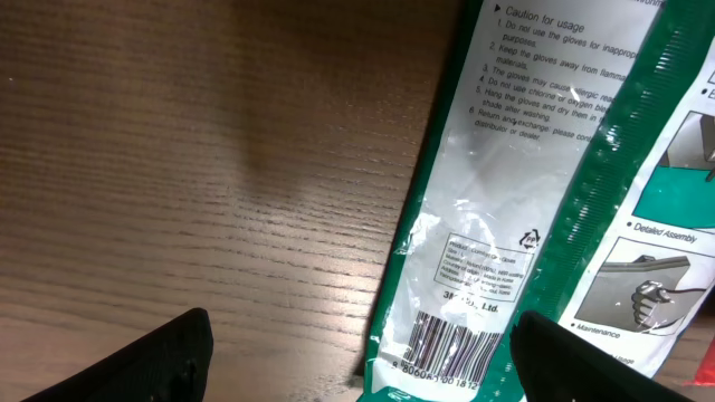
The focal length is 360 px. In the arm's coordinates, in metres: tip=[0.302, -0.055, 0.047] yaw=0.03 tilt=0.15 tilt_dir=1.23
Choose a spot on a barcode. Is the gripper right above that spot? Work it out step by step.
Barcode: pixel (450, 352)
Spot straight below the gripper: (350, 243)
Error right in the image ≈ 0.042 m
Error up in the image ≈ -0.045 m
Image right, in the arm's axes = (cos(yaw), sin(yaw)) = (cos(0.03), sin(0.03)) = (1.000, 0.030)
Image up, in the arm's axes = (-sin(yaw), cos(yaw)) = (-0.030, 1.000)
Move = error right × image right + error up × image up = 0.042 × (1.000, 0.030) + (-0.045) × (-0.030, 1.000) = (0.043, -0.044) m
Goal = tip + move = (0.302, -0.055) + (0.043, -0.044) = (0.345, -0.099) m
Length of the move = √(0.043² + (-0.044)²) = 0.062 m
Lined up (within 0.02 m)? 0.062 ≥ 0.02, so no
